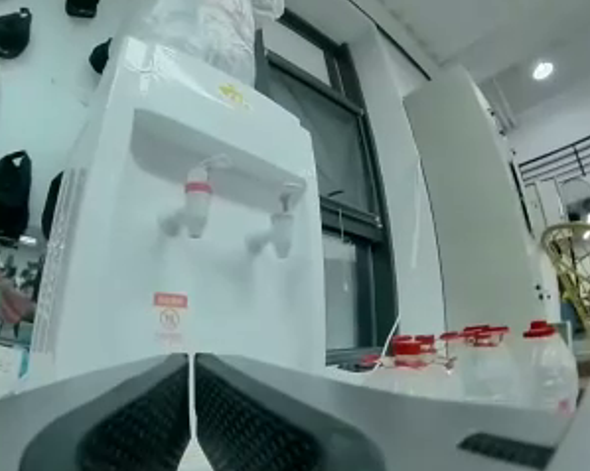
The distance between the lens and the spot at pixel (448, 144) is 160.0 centimeters.
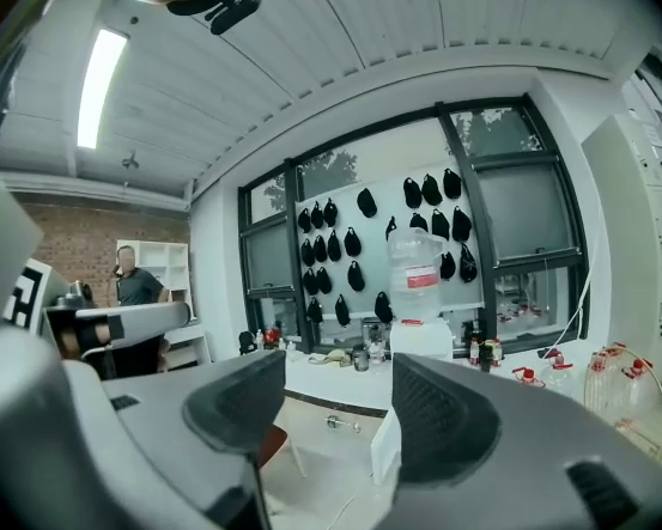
The distance between the lens and the spot at pixel (182, 278) is 230.6 centimeters.
